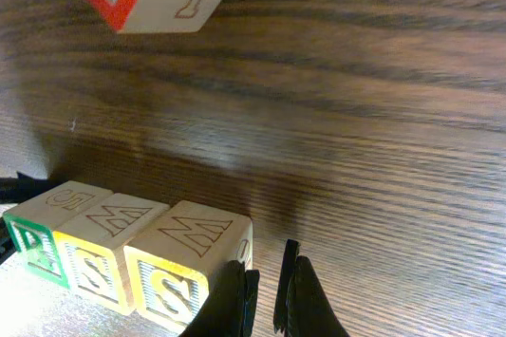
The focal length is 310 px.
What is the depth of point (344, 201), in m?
0.093
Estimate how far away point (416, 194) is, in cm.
8.4
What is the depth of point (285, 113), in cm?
9.1
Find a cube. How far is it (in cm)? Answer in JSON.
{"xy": [198, 237], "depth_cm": 10.0}
